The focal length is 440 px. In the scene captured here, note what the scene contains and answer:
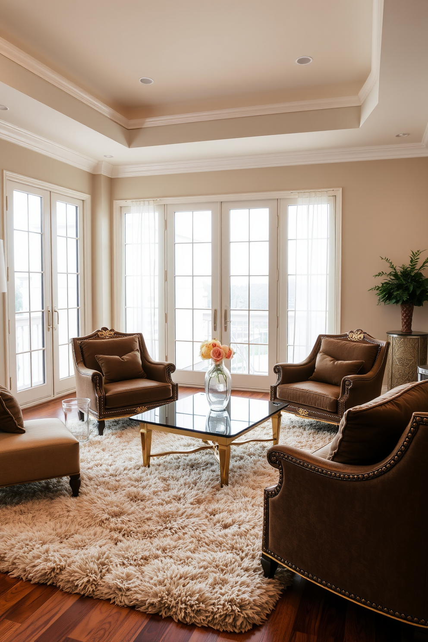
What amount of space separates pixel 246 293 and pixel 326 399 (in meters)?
2.26

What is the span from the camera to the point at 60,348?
548 cm

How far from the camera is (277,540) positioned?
6.25 feet

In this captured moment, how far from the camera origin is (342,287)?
537 centimetres

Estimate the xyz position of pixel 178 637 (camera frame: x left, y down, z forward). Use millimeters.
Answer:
(136, 1213, 1699)

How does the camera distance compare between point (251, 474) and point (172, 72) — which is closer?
point (251, 474)

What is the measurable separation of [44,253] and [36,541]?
12.0 ft

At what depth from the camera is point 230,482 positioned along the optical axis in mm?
2971

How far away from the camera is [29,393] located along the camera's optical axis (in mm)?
4961

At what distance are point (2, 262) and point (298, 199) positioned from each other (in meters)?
3.45

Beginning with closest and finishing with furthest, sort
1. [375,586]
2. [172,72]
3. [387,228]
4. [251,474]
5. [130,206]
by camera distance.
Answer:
[375,586], [251,474], [172,72], [387,228], [130,206]

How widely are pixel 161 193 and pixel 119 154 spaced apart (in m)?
0.76

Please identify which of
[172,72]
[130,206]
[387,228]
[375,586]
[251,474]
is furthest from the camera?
[130,206]

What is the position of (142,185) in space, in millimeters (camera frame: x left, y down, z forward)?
(982, -1855, 6059)

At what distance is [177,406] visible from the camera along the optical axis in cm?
360

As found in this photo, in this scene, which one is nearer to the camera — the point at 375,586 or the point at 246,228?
the point at 375,586

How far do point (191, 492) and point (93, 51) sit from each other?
3676 millimetres

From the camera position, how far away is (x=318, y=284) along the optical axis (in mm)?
5422

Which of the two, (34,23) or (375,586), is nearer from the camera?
(375,586)

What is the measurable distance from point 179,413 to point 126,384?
96 cm

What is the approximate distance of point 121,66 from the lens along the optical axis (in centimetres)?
407

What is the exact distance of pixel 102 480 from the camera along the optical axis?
3.00 metres

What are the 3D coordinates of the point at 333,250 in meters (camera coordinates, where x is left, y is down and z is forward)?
(-1.46, -0.86, 5.39)
